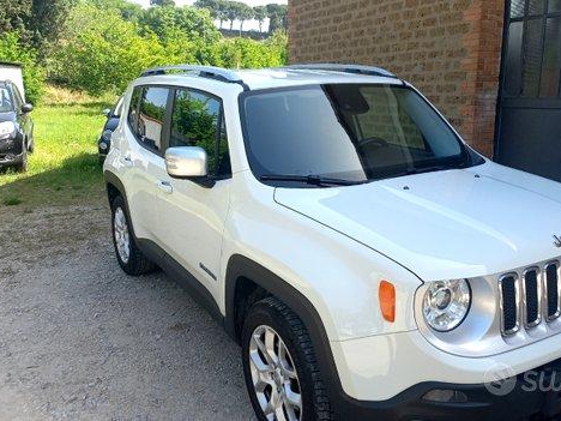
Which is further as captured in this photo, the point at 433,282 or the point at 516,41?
the point at 516,41

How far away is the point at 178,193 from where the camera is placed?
3541mm

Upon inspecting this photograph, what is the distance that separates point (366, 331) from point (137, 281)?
3.32 meters

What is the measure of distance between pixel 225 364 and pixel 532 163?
4906 mm

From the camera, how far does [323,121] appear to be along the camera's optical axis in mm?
3178

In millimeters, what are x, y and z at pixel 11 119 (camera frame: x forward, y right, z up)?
(9920, -4755, 1611)

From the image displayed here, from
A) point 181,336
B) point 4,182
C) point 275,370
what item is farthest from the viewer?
point 4,182

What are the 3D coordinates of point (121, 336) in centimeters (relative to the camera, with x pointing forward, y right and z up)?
(394, -112, -89)

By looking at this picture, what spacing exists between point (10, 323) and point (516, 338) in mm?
3659

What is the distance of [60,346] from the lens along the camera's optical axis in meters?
3.84

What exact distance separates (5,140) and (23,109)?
4.30 ft

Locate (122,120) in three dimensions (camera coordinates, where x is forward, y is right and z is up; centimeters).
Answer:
(488, -137, 78)

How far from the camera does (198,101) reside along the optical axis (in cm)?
356

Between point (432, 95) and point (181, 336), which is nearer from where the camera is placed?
point (181, 336)

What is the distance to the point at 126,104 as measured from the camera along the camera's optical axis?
16.1ft

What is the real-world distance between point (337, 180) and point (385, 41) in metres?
5.57

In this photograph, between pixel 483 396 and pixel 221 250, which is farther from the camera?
pixel 221 250

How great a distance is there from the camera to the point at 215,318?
322 centimetres

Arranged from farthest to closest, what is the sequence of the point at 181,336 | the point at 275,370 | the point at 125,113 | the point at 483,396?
1. the point at 125,113
2. the point at 181,336
3. the point at 275,370
4. the point at 483,396

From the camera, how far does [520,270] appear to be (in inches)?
83.4

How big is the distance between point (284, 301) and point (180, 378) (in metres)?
1.28

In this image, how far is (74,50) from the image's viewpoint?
30920 millimetres

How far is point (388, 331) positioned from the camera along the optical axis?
2031mm
